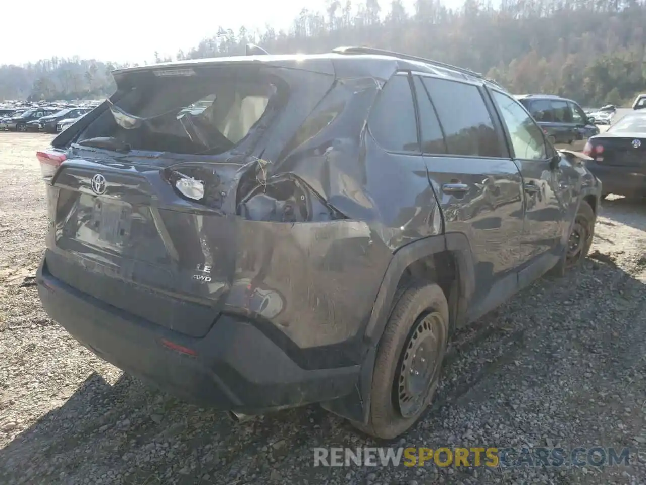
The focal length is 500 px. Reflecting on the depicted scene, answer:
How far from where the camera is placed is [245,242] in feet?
6.14

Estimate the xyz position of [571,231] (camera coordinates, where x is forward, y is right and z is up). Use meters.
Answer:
(4.69, 2.32, 0.11)

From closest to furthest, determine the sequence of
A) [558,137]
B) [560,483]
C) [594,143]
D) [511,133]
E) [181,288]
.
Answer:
[181,288], [560,483], [511,133], [594,143], [558,137]

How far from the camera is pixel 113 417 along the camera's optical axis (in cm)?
278

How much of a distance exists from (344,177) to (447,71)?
156cm

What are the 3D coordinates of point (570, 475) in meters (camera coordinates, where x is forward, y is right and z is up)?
(2.44, 1.20, -1.13)

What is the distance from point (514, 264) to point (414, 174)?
1.56m

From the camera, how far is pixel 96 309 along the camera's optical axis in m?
2.27

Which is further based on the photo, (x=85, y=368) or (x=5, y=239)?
(x=5, y=239)

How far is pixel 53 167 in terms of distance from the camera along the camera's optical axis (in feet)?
8.45

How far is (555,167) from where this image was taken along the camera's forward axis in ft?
13.8

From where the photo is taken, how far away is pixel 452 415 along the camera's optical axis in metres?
2.88

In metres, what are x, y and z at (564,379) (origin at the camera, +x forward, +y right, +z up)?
(3.26, 1.57, -0.89)

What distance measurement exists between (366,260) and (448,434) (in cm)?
122

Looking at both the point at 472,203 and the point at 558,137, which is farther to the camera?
the point at 558,137

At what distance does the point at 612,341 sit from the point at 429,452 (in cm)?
202

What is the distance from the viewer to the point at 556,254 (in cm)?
442

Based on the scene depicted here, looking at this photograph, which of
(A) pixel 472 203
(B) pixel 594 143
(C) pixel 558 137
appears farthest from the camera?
(C) pixel 558 137

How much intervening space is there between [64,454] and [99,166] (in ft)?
4.73

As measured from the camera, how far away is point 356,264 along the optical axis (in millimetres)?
2131

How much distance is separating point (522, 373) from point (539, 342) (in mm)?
527

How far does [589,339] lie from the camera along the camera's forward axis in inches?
149

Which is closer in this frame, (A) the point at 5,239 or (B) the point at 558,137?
(A) the point at 5,239
